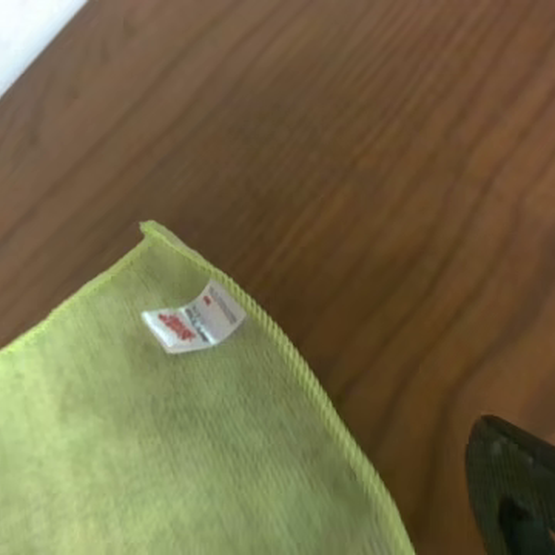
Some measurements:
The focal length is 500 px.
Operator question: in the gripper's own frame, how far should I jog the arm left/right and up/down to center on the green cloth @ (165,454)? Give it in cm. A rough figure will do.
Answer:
Left by 2 centimeters and down by 6 centimeters
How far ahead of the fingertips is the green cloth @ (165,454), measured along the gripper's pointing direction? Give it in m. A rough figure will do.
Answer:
0.06 meters
